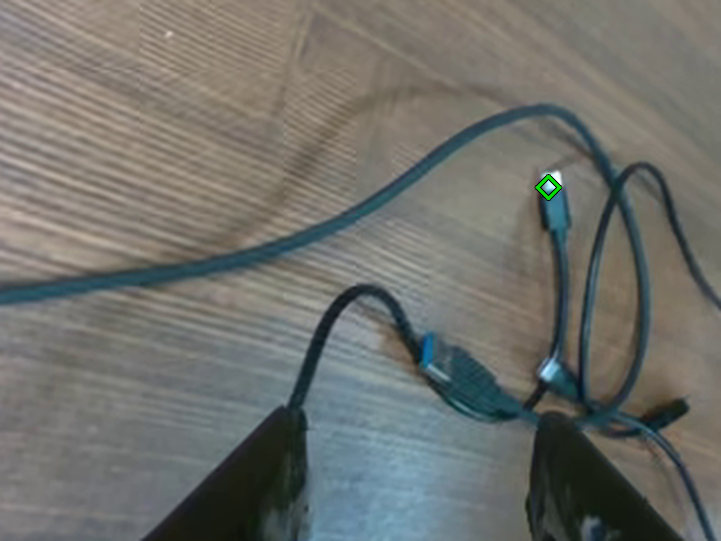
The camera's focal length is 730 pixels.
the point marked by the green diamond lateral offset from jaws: right 4.7 centimeters
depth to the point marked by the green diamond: 29.0 centimeters
